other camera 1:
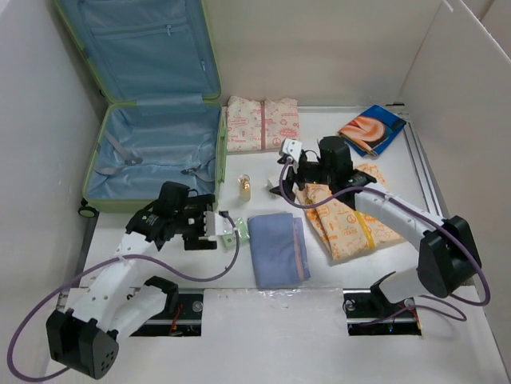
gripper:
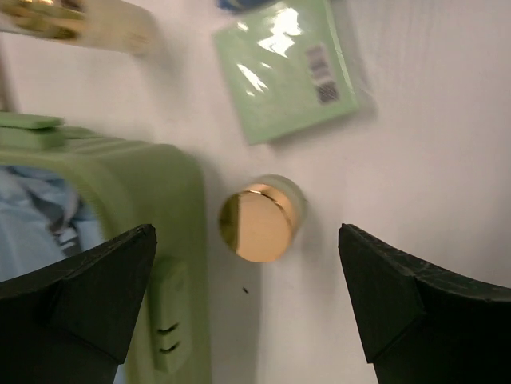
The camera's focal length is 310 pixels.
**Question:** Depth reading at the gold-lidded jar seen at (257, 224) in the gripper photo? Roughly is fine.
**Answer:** 22 centimeters.

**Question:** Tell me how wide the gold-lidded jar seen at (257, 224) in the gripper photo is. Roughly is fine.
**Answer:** 5 centimeters.

